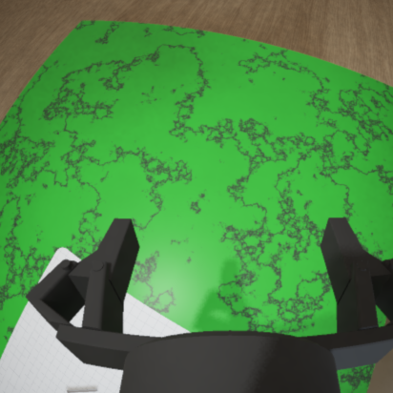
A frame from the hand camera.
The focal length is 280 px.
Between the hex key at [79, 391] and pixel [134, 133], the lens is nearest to the hex key at [79, 391].
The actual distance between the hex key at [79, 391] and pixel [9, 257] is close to 19.5 cm.
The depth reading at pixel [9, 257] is 32.5 cm.
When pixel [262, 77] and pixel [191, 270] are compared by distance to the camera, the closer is pixel [191, 270].
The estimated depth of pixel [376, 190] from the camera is 32.8 cm.
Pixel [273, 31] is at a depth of 149.7 cm.
